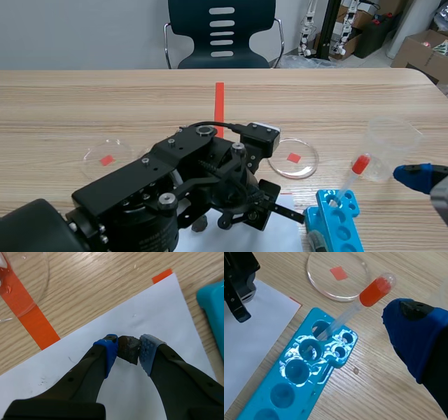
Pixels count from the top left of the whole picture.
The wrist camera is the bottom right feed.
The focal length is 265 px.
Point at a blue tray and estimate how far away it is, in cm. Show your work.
Position in the image: (299, 373)
Edge pixels: (262, 383), (308, 415)
Size in the image = sqrt((308 - 262)**2 + (415 - 383)**2) = 56 px
Physical size ~ 5.5 cm
Depth = focal length * physical size / size in the image = 265 * 5.5 / 56 = 26.0 cm
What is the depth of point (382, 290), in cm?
16.5
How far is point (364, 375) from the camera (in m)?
0.303
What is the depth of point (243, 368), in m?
0.273
